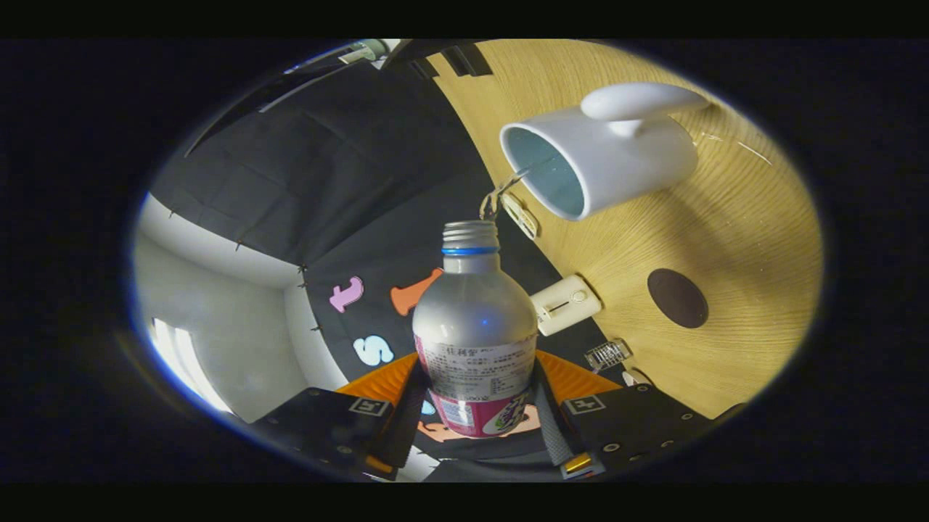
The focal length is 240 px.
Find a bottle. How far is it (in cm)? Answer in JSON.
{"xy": [475, 321], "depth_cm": 9.7}
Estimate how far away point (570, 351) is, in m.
0.795
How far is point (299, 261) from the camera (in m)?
0.976
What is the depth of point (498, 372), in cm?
9.9
